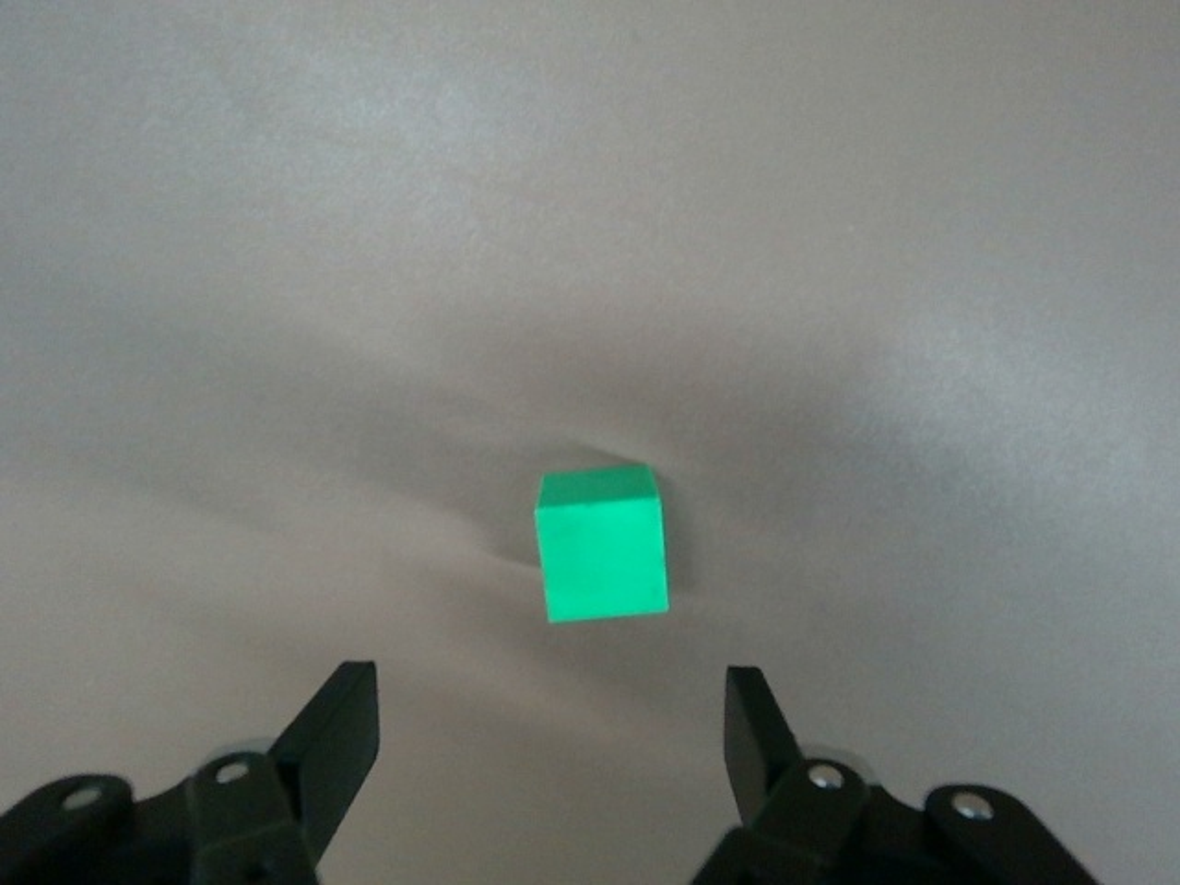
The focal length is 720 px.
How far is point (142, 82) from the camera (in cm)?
17.8
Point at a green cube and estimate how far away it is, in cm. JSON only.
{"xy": [600, 517], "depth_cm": 18.3}
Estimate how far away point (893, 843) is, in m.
0.10
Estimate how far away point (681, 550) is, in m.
0.21
